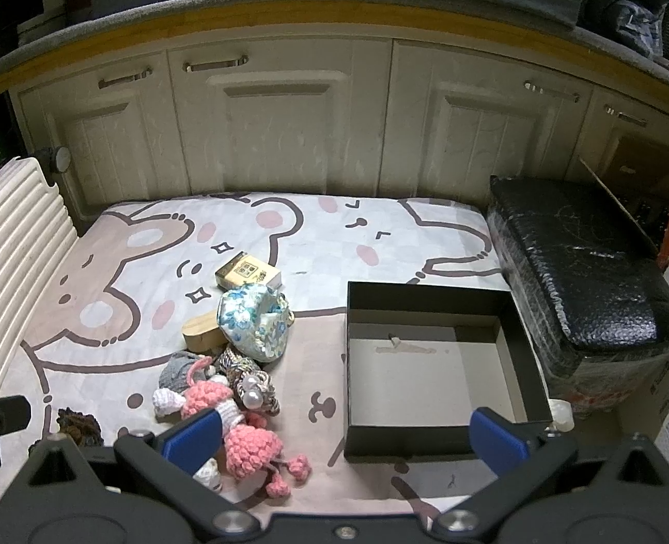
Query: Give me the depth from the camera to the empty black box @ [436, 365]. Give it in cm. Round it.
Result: 43 centimetres
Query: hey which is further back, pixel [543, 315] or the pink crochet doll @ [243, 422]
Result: pixel [543, 315]
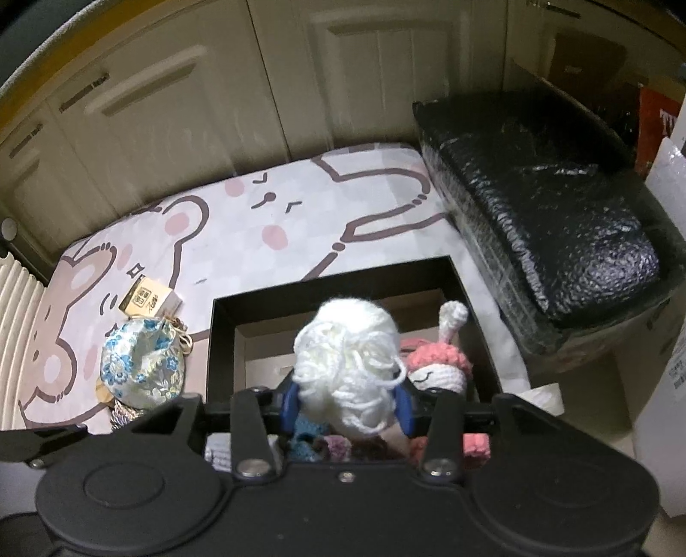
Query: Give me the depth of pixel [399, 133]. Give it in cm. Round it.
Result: 45 centimetres
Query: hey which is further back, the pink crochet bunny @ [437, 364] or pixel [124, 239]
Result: pixel [124, 239]
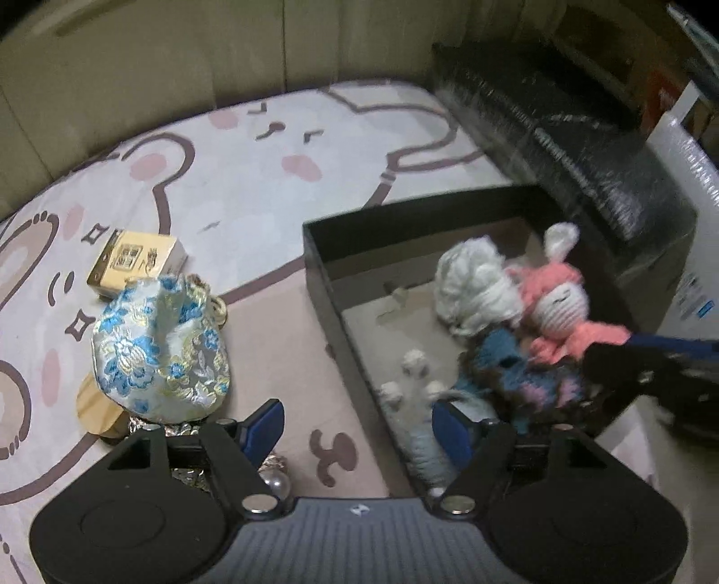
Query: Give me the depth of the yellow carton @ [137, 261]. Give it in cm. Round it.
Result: 21 centimetres
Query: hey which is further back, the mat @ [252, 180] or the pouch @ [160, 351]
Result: the mat
